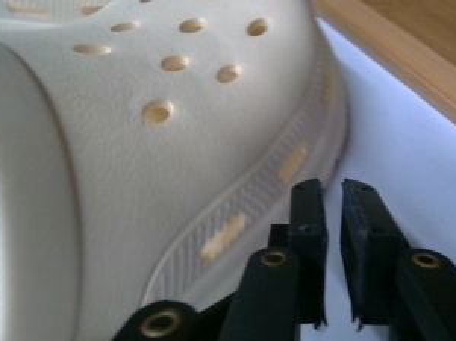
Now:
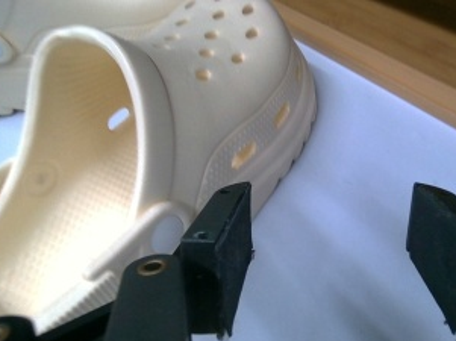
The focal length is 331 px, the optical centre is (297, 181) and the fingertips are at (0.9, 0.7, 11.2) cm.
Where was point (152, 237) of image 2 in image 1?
out of view
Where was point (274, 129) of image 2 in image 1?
[279, 185]
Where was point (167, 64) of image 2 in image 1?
[84, 97]
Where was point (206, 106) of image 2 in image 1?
[157, 174]
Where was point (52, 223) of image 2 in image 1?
out of view
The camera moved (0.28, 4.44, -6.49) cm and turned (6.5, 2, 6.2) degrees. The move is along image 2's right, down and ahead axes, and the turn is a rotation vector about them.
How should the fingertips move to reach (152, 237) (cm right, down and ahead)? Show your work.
In image 1: out of view, so can't triangulate
Depth by eye ≈ 12.3 cm
Right of the camera = (x − centre x) × depth / focal length = (152 − 297) × 12.3 / 331 = -5.4 cm
Down from the camera = (y − centre y) × depth / focal length = (237 − 181) × 12.3 / 331 = 2.1 cm
From the fingertips = (right, down, depth) − fingertips = (-5.4, 2.1, 12.3) − (0.9, 0.7, 11.2) = (-6.3, 1.4, 1.1) cm
Between the fingers? no
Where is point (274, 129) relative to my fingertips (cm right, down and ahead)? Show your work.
In image 1: (279, 185)
Lens distortion: small
Without the rotation = (279, 185) rotated by (-6.5, -2, -6.2) degrees = (270, 225)
Disparity in y = 225 − 129 = 96 px
Pixels from centre = 225 − 181 = 44 px
Depth = (focal length × move down − pixels from centre × move ahead) / disparity = (331 × 4.44 − 44 × (-6.49)) / 96 = (1469.64 − (-285.56)) / 96 = 1755.2 / 96 = 18.3 cm
Right of the camera = (x − centre x) × depth / focal length = (274 − 297) × 18.3 / 331 = -1.3 cm
Down from the camera = (y − centre y) × depth / focal length = (129 − 181) × 18.3 / 331 = -2.9 cm
From the fingertips = (right, down, depth) − fingertips = (-1.3, -2.9, 18.3) − (0.9, 0.7, 11.2) = (-2.2, -3.6, 7.1) cm
Between the fingers? no
